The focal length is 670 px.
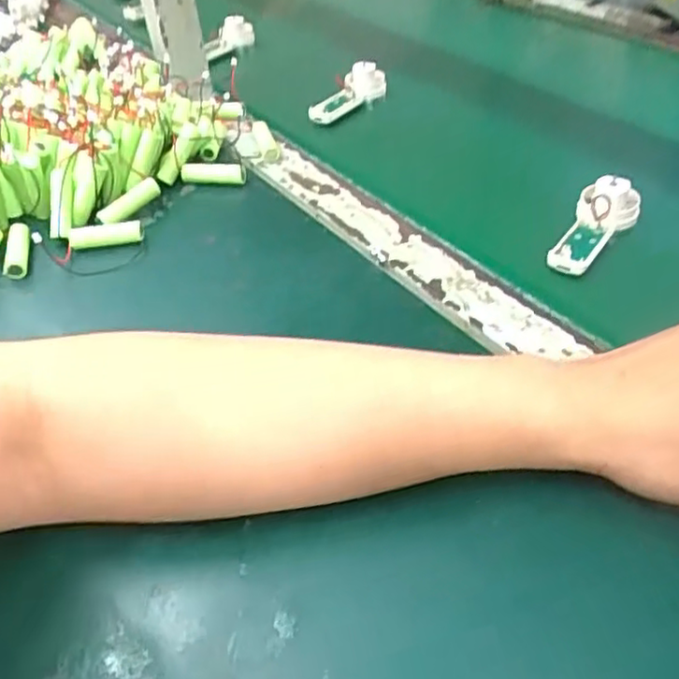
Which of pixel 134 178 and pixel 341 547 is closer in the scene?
pixel 341 547

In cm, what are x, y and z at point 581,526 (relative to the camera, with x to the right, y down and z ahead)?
(10.3, 7.9, 28.6)

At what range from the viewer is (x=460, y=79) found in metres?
0.703

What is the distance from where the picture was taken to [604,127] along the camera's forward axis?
0.766 meters

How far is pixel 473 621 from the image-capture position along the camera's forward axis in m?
0.266

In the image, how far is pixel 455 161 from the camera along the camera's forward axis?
0.782m

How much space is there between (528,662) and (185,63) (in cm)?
62.0

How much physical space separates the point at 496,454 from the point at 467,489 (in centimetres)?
2.3

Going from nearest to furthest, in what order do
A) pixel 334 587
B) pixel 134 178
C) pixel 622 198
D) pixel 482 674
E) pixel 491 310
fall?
pixel 482 674 → pixel 334 587 → pixel 491 310 → pixel 622 198 → pixel 134 178

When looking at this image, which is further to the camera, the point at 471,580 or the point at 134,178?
the point at 134,178

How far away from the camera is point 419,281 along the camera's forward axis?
42.7 cm

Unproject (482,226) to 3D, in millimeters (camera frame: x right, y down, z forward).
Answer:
(180, -142, 851)

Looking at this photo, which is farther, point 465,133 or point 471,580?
point 465,133

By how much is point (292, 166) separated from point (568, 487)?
0.355 metres

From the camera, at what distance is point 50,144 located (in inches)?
19.84

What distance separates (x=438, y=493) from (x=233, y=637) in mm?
106

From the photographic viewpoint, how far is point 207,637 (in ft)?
0.876

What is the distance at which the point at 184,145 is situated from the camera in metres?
0.528

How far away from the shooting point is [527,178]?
31.81 inches

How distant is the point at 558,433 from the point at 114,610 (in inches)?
7.71

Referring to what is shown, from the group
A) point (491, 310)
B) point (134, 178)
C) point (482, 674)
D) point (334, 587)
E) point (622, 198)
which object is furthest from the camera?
point (134, 178)

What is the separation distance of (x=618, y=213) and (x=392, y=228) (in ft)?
0.496

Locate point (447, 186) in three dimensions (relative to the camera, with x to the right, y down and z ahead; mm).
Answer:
(129, -183, 806)
